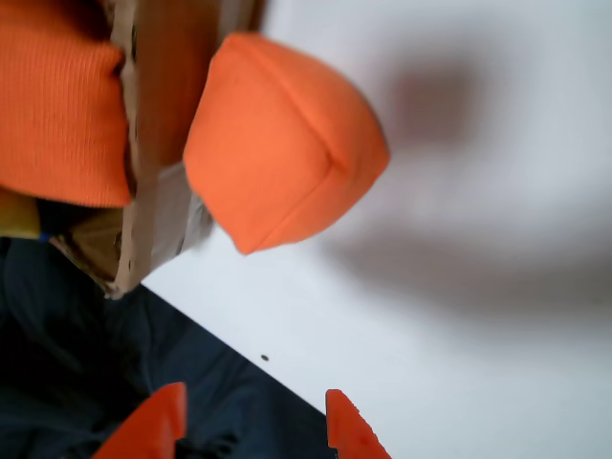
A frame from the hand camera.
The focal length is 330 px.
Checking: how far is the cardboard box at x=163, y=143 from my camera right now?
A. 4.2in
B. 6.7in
A
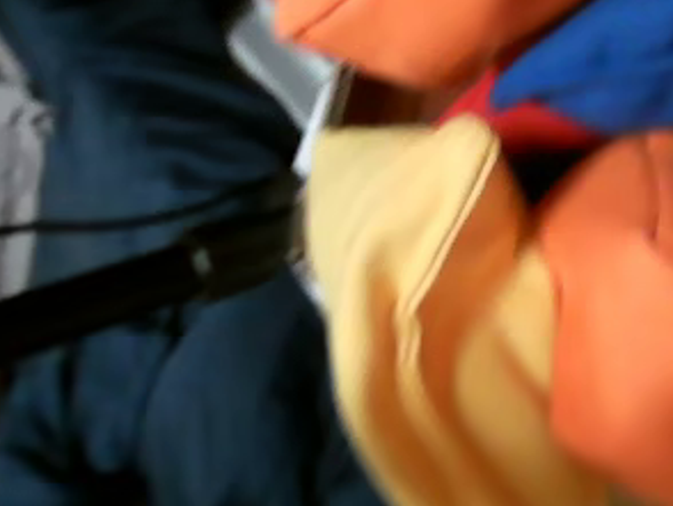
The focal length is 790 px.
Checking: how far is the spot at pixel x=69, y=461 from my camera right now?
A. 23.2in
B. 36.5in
A
